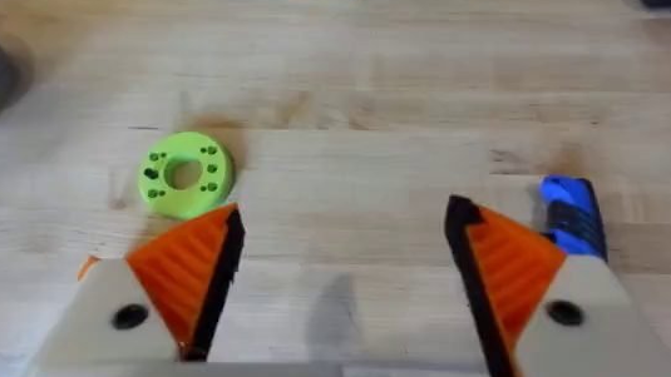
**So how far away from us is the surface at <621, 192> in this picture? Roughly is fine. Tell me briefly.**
It's roughly 17 inches from the lens.

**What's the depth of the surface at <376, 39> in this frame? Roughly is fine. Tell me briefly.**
Approximately 20 inches.

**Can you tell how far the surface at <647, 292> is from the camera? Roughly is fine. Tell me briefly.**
About 16 inches.

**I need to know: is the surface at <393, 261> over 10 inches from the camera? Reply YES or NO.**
YES

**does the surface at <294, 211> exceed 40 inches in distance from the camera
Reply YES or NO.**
NO

